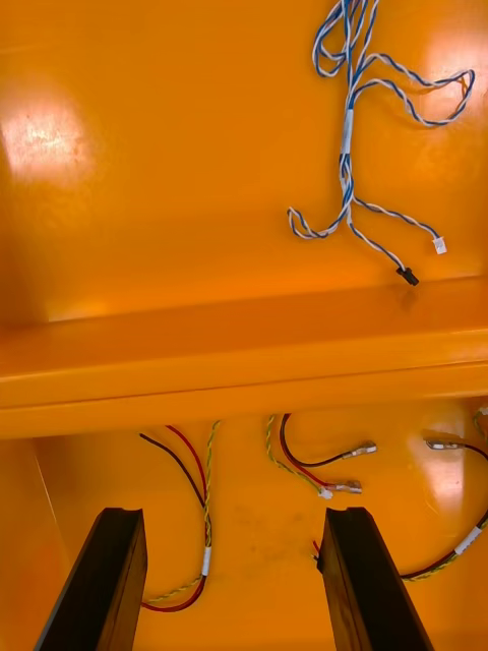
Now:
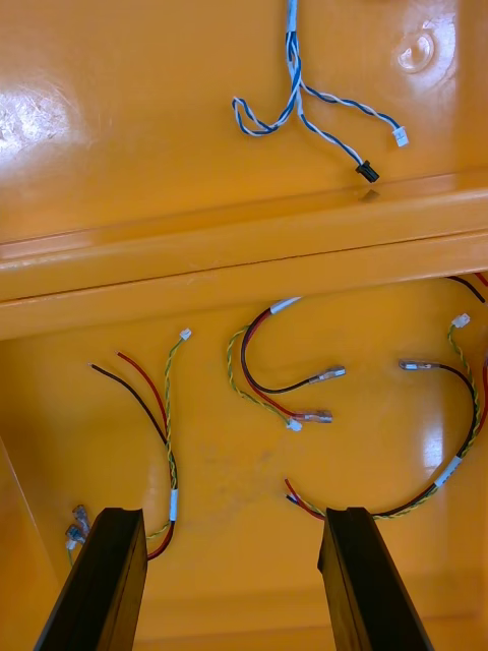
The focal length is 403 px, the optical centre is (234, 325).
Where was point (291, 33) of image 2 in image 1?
[345, 154]
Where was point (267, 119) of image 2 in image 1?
[319, 227]
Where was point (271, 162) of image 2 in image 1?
[320, 262]
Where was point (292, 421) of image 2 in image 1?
[323, 490]
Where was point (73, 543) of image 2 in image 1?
hidden
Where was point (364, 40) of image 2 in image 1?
[411, 160]
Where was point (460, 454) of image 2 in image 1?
[479, 525]
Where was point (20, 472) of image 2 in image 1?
[63, 526]
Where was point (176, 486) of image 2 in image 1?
[210, 544]
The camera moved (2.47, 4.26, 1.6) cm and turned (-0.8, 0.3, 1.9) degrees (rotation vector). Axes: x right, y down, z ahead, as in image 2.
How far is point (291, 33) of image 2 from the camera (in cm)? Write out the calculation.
In image 1: (345, 154)
Lens distortion: too large to triangulate
Depth by eye ≈ 17.4 cm
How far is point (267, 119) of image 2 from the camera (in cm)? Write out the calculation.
In image 1: (319, 227)
Lens distortion: small
Without the rotation = (319, 227) rotated by (0.8, -0.3, -1.9) degrees = (314, 218)
Shift in y = 218 - 119 = 99 px
Pixels from centre = 218 - 325 = -107 px
Depth = (focal length × move down - pixels from centre × move ahead) / shift = (403 × 4.26 - (-107) × 1.6) / 99 = (1716.78 - (-171.2)) / 99 = 1887.98 / 99 = 19.1 cm
